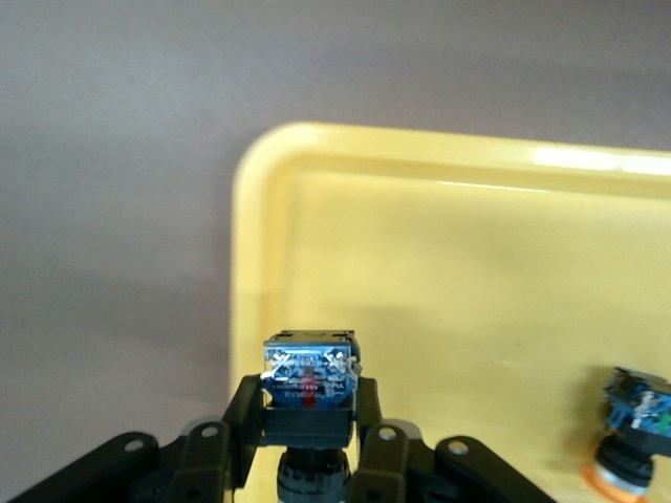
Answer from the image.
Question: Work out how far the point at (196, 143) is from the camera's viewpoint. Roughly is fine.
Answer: 23 centimeters.

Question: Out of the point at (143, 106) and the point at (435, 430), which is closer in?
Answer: The point at (143, 106).

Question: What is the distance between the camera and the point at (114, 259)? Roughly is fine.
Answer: 25 centimeters.

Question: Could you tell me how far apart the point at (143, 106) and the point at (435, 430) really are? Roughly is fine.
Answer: 27 centimeters.

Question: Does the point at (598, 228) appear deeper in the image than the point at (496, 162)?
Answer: Yep.

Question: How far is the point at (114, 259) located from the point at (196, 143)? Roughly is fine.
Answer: 9 centimeters.

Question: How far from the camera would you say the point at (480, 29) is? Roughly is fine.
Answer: 22 centimeters.

